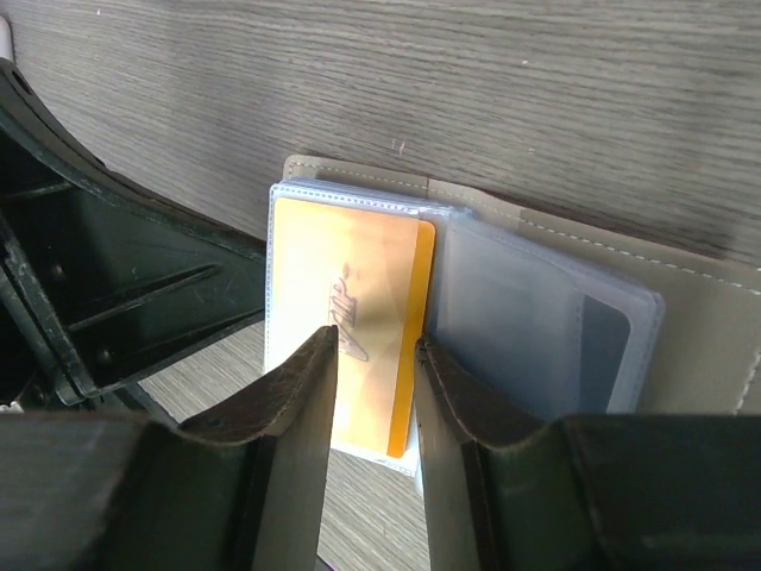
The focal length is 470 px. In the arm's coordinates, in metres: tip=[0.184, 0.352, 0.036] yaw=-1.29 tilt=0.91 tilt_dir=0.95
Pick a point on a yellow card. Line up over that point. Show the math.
Yellow card: at (350, 268)
Spot straight below the gripper: (374, 340)
Offset right in the image: about -0.008 m
Offset up in the image: about 0.023 m
Image right, in the arm's axes = (cos(yaw), sin(yaw)) = (cos(-1.29), sin(-1.29)) = (0.277, -0.961)
Image up, in the arm's axes = (-sin(yaw), cos(yaw)) = (0.961, 0.277)
Move = offset right * image right + offset up * image up = -0.008 * (0.277, -0.961) + 0.023 * (0.961, 0.277) = (0.020, 0.014) m
New position = tip + move = (0.184, 0.352) + (0.020, 0.014) = (0.204, 0.366) m
Length of the move = sqrt(0.020^2 + 0.014^2) = 0.024 m
Lined up already (within 0.02 m)? 0.024 >= 0.02, so no
